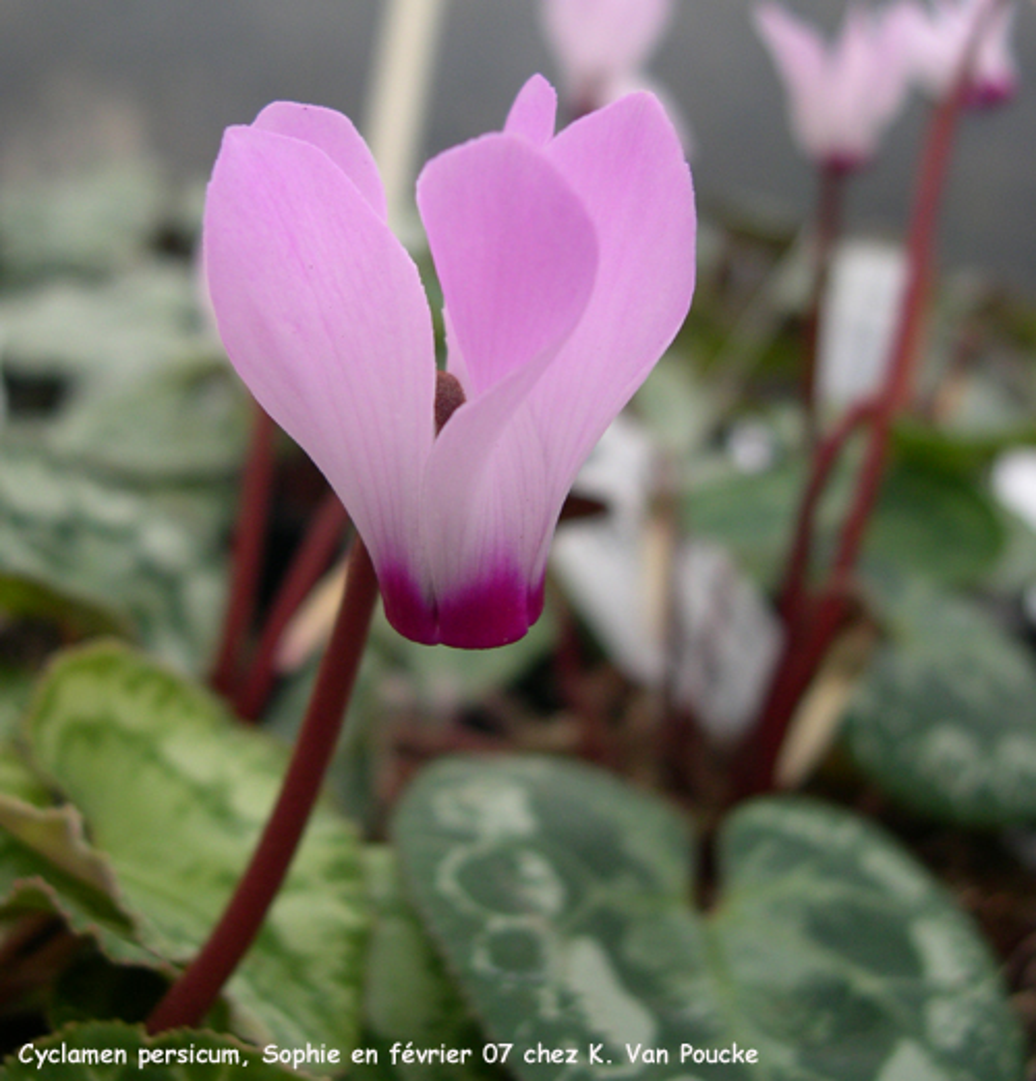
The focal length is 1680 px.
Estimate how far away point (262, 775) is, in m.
0.157
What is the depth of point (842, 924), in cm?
16.7
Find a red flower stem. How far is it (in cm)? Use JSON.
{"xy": [284, 812], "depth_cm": 11.3}
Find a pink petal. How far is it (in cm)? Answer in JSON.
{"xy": [574, 386], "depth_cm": 10.3}
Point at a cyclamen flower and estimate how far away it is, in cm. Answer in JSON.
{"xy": [510, 322], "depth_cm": 9.8}
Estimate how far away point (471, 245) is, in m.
0.097
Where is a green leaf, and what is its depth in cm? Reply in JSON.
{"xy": [202, 837], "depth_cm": 14.6}
